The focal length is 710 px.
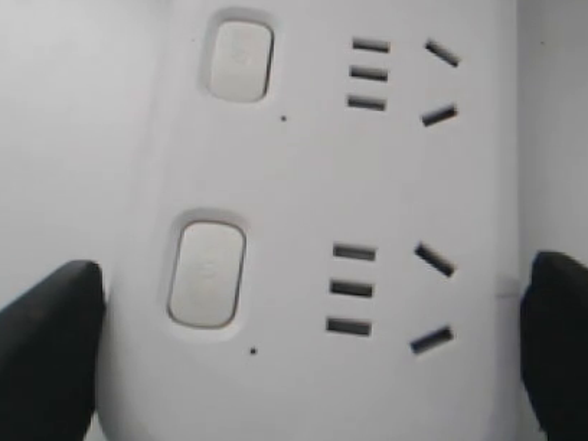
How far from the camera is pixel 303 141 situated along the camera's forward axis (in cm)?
11.8

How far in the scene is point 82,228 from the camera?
0.15m

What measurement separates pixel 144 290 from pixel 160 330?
0.02 meters

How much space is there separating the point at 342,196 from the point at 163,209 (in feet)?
0.10

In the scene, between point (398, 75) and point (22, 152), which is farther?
point (22, 152)

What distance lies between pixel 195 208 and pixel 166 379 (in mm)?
28

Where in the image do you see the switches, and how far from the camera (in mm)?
(239,56), 123 mm

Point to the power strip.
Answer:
(324,166)

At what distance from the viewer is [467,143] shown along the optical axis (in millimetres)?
121

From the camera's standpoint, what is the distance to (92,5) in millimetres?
167

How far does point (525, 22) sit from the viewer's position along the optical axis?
17.4cm

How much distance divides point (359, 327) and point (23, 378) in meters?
0.05

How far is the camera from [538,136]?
0.17m

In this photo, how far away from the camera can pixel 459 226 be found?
0.12m

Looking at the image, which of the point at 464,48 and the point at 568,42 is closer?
the point at 464,48

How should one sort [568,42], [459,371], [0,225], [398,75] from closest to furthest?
[459,371]
[398,75]
[0,225]
[568,42]

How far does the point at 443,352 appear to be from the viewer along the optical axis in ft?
0.37

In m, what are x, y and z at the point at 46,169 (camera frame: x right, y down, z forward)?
(-0.054, -0.011, 0.155)

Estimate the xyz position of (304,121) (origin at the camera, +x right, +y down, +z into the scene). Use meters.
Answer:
(0.002, -0.017, 0.119)
